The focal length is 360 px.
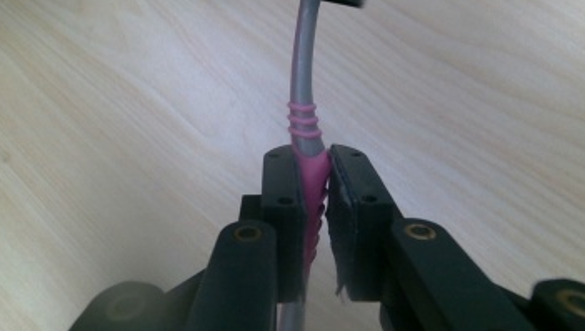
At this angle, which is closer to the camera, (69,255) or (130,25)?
(69,255)

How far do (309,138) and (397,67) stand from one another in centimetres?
12.4

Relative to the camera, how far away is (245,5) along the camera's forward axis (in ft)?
0.669

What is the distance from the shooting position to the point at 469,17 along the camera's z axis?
0.199m

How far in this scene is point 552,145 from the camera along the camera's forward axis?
185mm

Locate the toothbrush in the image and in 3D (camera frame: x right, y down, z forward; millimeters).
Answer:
[305, 133], at (3, -8, 91)

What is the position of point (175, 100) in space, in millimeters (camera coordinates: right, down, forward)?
(-63, -35, 194)

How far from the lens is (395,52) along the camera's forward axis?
0.196 metres

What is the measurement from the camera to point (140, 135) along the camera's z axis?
7.48 inches

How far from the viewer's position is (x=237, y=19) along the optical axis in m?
0.202

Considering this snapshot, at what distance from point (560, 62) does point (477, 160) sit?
72 mm

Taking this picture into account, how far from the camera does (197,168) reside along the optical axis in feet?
0.609

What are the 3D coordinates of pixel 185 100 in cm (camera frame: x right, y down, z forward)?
(-5.8, -3.5, 19.3)

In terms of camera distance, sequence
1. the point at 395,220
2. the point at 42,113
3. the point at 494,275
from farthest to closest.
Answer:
the point at 42,113
the point at 494,275
the point at 395,220

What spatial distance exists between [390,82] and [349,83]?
2.2 centimetres

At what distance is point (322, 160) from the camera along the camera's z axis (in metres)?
0.093

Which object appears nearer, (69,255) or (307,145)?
(307,145)
